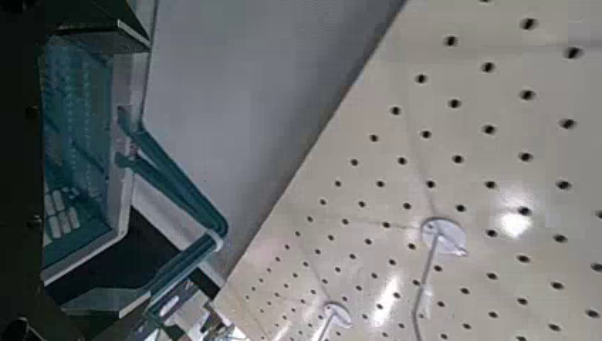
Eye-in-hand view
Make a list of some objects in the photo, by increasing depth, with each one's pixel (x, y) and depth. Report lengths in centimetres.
- white pegboard: [482, 115]; 20.7 cm
- white pegboard hook: [445, 236]; 25.1 cm
- white pegboard hook: [337, 314]; 35.9 cm

